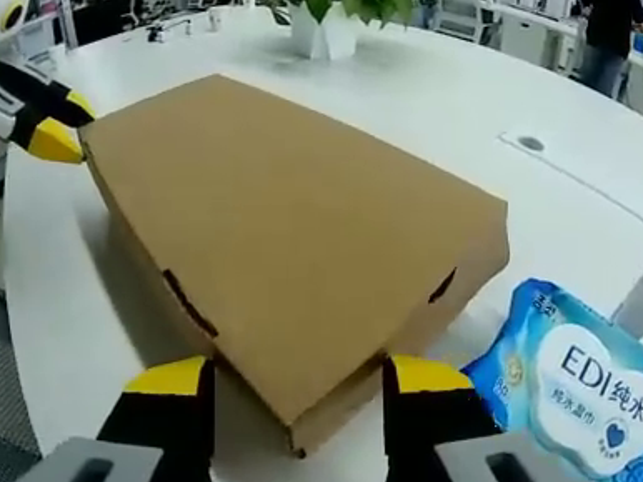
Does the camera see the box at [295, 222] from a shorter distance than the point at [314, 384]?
No.
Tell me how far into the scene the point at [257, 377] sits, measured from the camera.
101 mm.
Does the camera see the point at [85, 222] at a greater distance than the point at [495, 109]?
No.
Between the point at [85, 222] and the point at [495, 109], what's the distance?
590 mm.
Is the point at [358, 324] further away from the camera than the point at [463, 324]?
No.
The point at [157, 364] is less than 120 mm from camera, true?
No.
